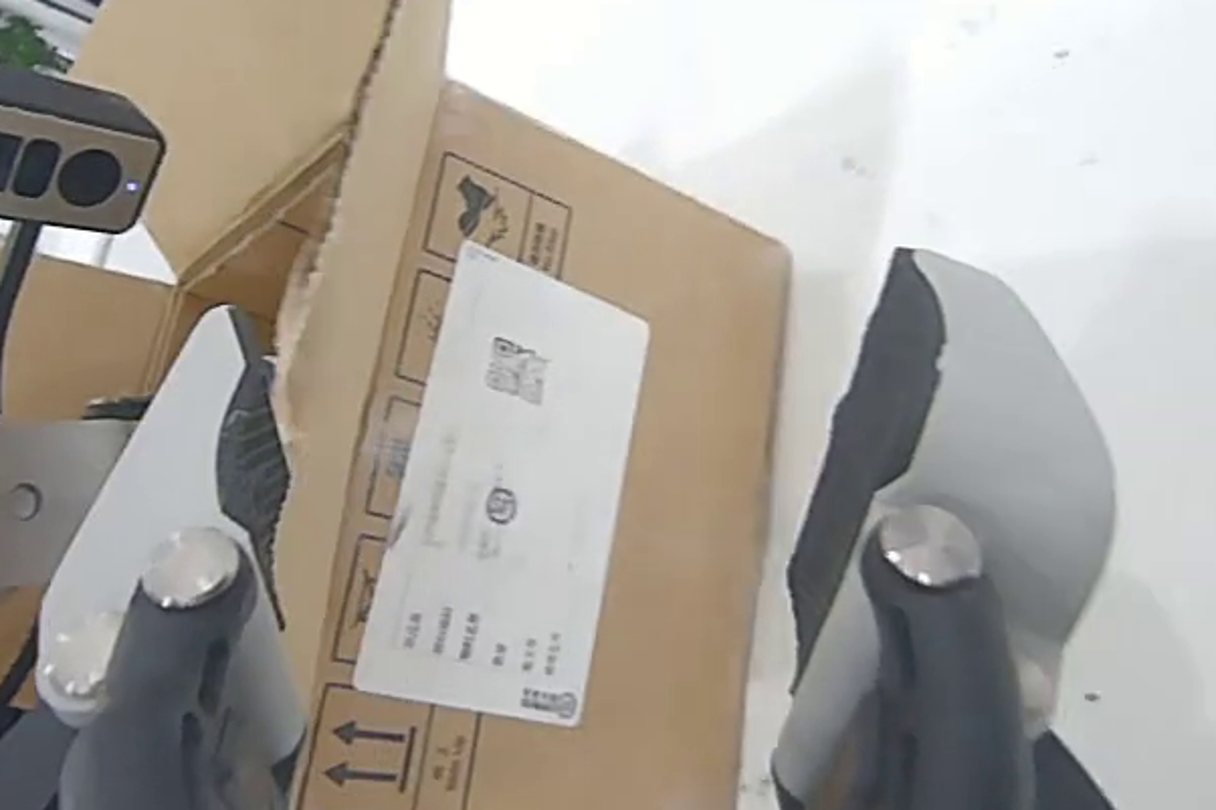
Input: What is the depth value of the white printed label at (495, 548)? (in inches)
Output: I'd estimate 10.7 inches.
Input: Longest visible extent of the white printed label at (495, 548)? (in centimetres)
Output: 12.4 centimetres, roughly.
